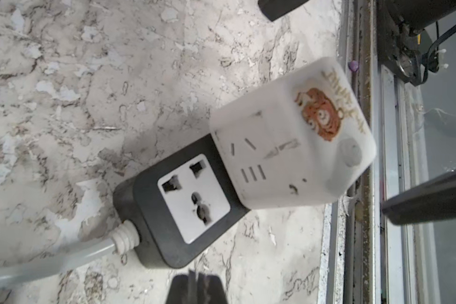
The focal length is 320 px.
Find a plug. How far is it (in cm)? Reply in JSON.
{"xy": [179, 203], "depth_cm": 16.2}
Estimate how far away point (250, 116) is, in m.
0.15
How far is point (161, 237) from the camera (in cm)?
15.2
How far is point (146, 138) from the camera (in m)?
0.20
